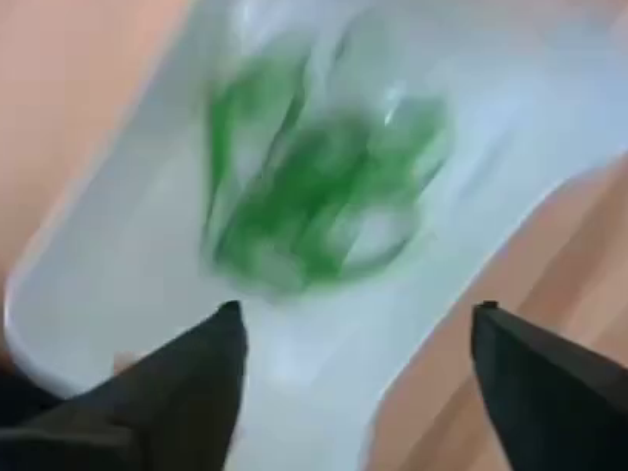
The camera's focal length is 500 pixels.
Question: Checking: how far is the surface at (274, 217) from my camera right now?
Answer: 8.9 inches

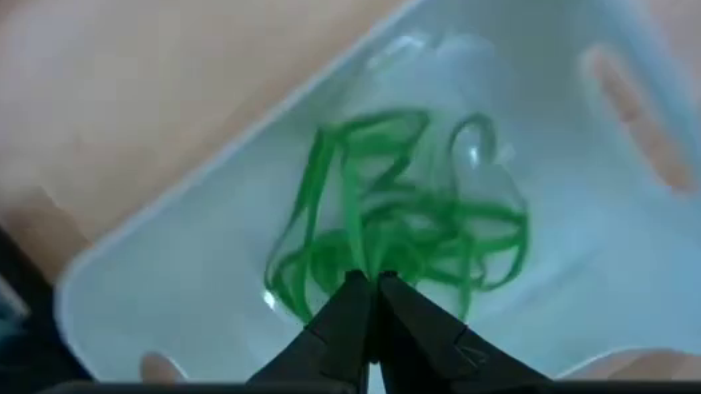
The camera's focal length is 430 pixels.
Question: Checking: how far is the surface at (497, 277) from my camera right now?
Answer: 8.3 inches

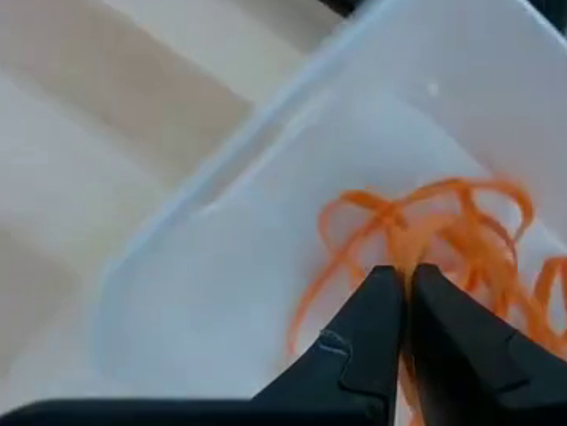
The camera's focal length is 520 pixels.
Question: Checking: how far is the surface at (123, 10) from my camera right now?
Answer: 8.2 inches

